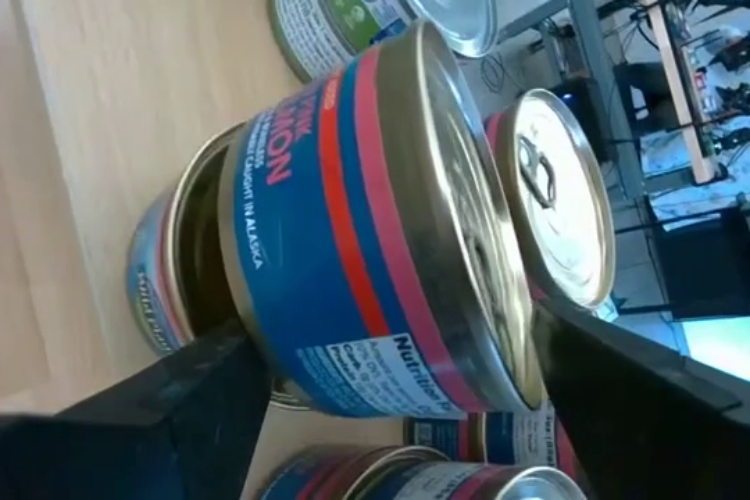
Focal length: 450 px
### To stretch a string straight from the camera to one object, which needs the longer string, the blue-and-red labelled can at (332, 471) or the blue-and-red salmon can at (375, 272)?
The blue-and-red labelled can.

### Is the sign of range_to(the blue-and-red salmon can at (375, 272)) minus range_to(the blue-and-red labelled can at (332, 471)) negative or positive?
Negative.

